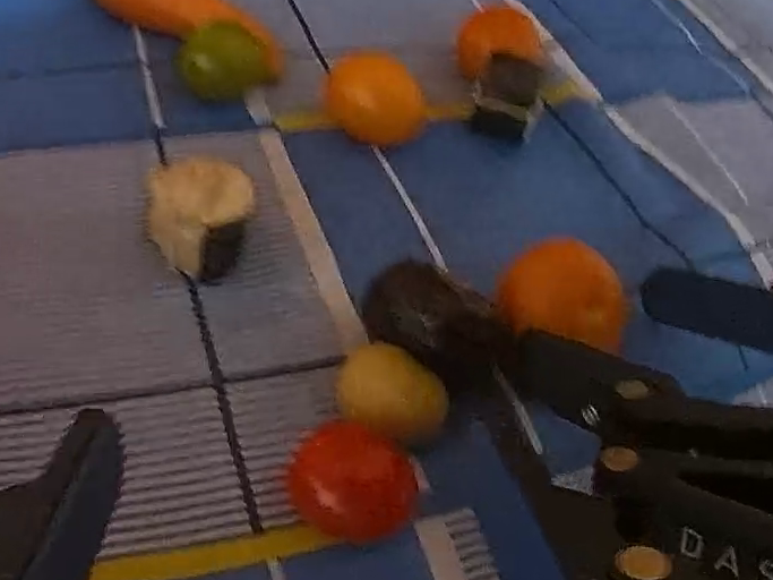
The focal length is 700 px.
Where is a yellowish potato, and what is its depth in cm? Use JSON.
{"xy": [388, 391], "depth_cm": 16.7}
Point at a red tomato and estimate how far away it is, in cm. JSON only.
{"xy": [351, 484], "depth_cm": 14.8}
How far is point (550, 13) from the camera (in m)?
0.365
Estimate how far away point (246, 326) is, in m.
0.198
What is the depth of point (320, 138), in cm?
26.3
